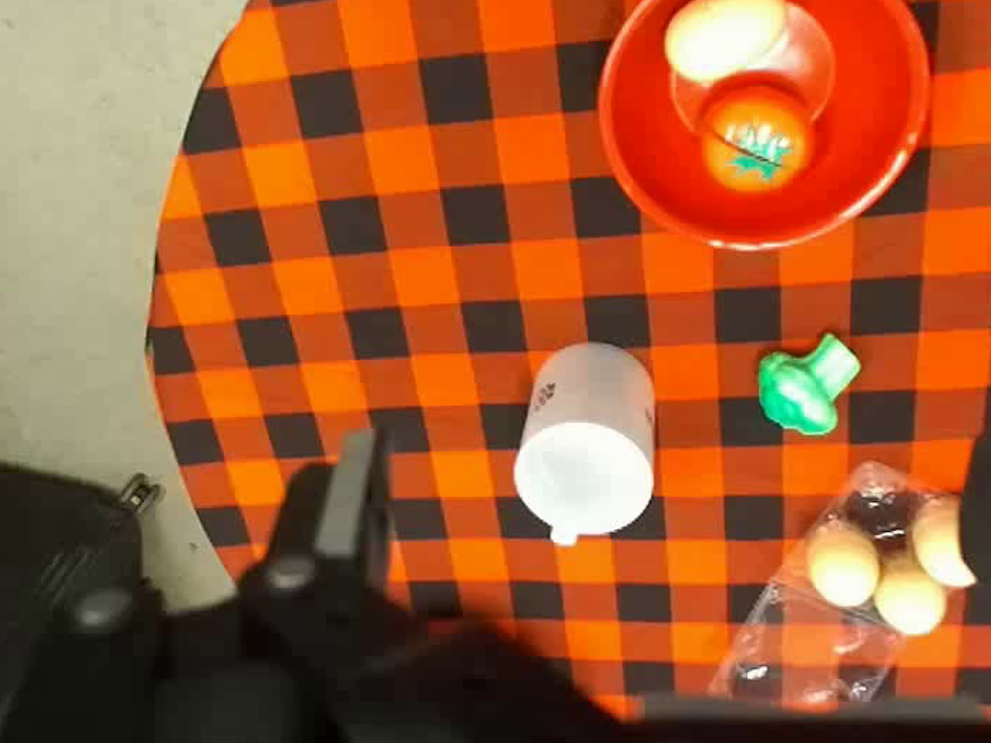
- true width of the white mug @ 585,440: 0.08 meters.
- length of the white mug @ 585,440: 0.13 meters.
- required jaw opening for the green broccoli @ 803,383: 0.05 meters.
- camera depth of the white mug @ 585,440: 0.62 meters.
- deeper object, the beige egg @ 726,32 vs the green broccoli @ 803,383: The green broccoli.
